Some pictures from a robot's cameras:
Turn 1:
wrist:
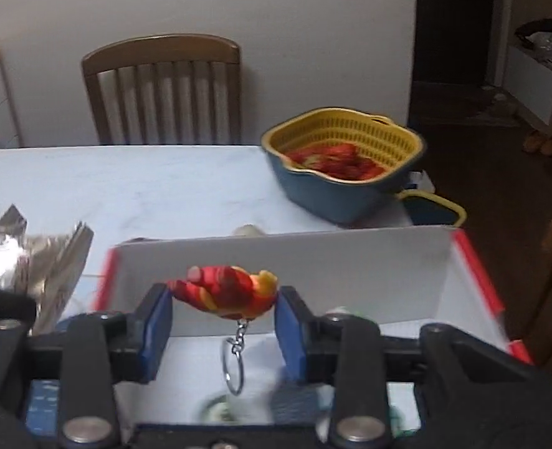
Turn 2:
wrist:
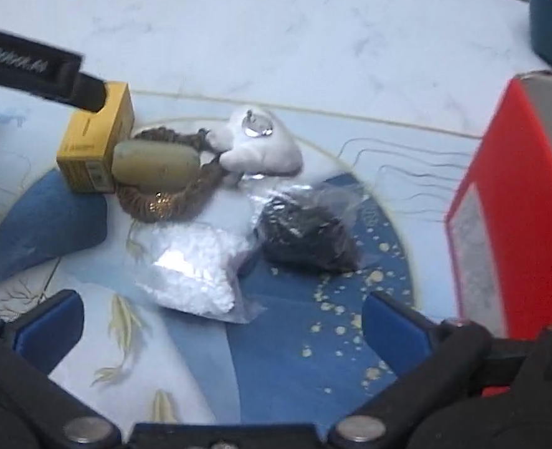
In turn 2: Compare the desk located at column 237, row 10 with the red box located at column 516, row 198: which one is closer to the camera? the red box
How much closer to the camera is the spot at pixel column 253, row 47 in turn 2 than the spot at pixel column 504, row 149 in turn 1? 1.93 meters
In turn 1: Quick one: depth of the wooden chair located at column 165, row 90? 1.30 meters
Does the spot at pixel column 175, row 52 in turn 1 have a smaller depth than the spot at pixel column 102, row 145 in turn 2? no
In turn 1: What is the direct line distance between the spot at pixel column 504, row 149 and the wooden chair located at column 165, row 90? 1.87 meters
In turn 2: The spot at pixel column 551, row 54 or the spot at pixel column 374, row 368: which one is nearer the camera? the spot at pixel column 374, row 368
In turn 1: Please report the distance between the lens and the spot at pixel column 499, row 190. 2.00 meters
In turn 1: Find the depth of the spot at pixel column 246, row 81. 1.35 meters
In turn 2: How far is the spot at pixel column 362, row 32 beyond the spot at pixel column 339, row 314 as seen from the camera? 0.16 meters
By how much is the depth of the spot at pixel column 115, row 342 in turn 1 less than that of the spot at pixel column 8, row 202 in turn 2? 0.17 meters
